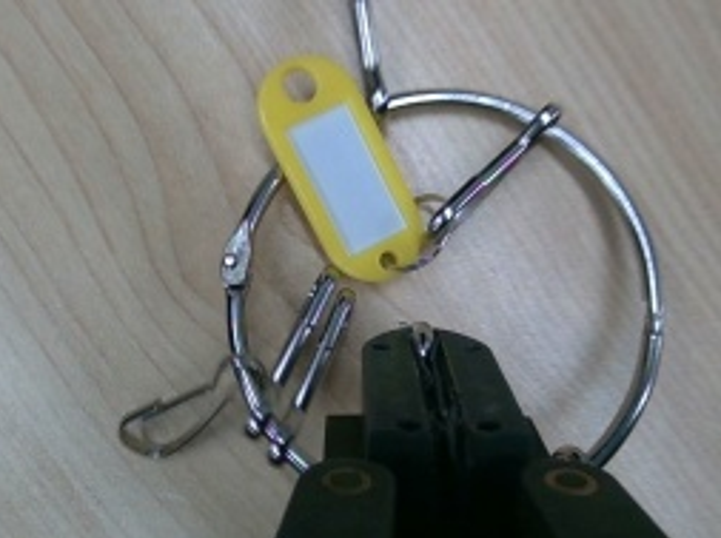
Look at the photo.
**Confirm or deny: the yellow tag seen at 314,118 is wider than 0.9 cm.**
Yes

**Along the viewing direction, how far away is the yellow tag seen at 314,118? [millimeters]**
127 mm

